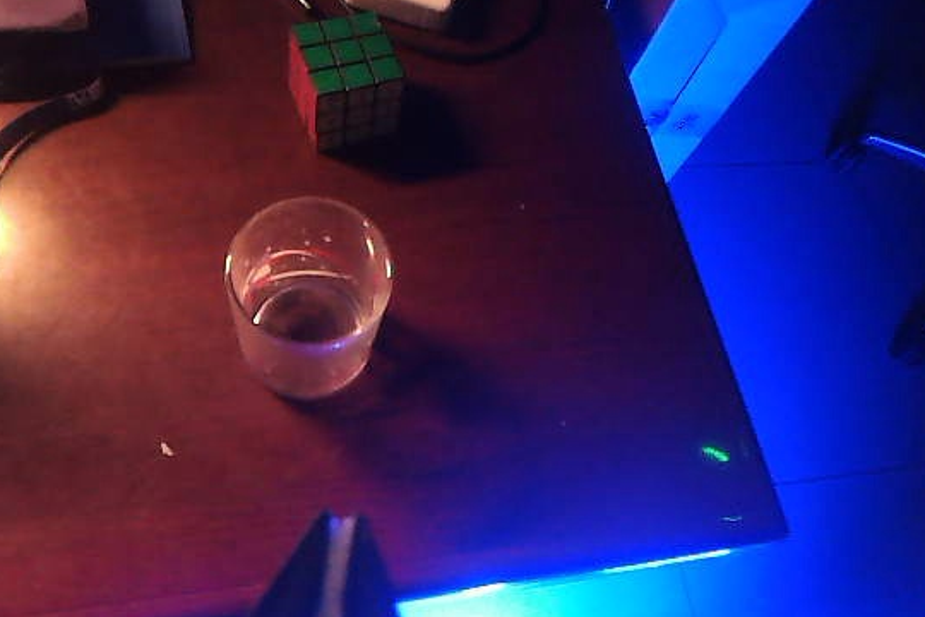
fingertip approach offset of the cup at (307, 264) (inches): 12.1
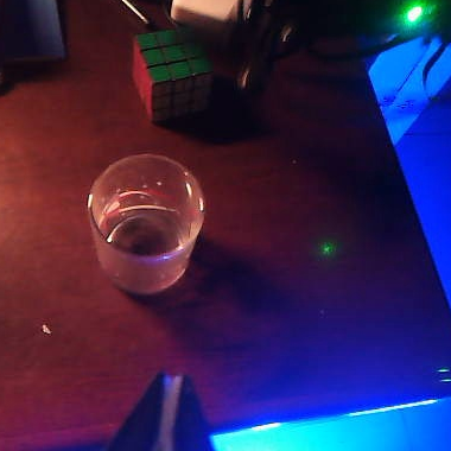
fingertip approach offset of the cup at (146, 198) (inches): 12.0
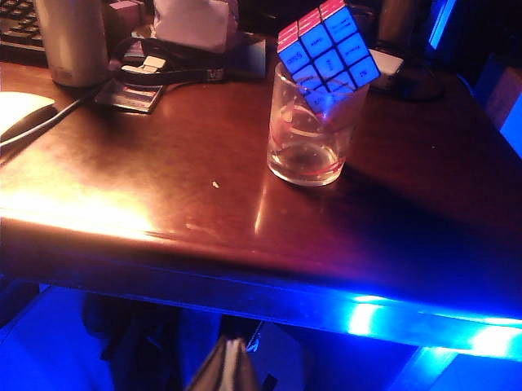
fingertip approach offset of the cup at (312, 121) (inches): 8.9
